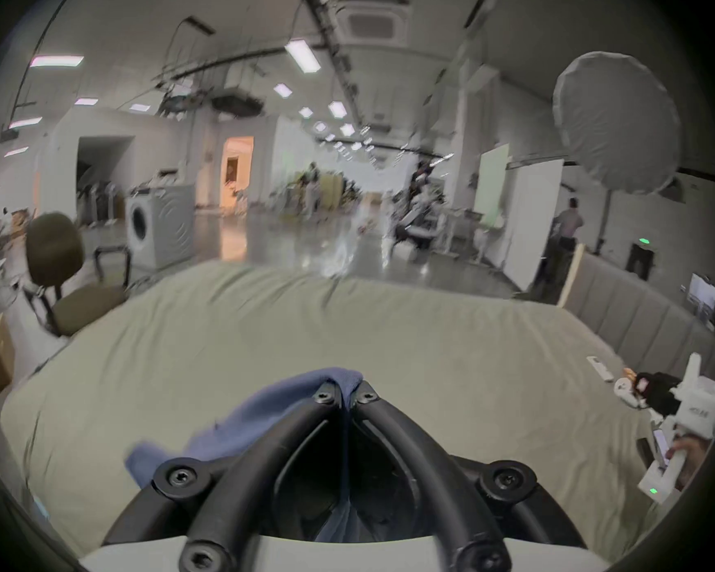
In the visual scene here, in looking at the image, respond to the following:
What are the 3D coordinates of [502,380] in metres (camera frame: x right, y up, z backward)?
(0.397, -0.257, -0.524)

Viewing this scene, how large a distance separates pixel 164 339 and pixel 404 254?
9.994ft

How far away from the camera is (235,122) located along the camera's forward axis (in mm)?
5328

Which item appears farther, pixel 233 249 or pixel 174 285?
pixel 233 249

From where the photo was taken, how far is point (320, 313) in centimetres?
73.9

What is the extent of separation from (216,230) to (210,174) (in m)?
3.56

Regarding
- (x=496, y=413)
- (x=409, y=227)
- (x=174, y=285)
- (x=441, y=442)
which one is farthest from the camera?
(x=409, y=227)

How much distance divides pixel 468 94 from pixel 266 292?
6709 mm

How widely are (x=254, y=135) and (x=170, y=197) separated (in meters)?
5.42

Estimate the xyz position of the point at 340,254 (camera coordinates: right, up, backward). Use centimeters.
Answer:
(-23.9, 44.1, -327.3)

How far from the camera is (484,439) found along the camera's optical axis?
358mm

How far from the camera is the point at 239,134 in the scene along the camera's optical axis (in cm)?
547.5

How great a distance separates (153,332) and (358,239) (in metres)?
4.02

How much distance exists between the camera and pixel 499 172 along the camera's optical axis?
3.19m

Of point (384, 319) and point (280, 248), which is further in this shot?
point (280, 248)

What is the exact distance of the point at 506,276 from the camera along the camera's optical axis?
327.0 centimetres

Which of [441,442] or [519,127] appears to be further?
[519,127]

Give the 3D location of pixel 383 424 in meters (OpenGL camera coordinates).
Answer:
(0.010, -0.049, -0.073)

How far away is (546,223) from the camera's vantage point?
2.14 m

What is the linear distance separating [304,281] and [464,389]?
720mm

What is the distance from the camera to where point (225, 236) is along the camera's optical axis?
138.66 inches

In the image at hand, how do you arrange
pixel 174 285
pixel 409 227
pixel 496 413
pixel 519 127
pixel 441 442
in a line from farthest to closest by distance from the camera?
pixel 519 127
pixel 409 227
pixel 174 285
pixel 496 413
pixel 441 442

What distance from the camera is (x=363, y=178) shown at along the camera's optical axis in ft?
21.88
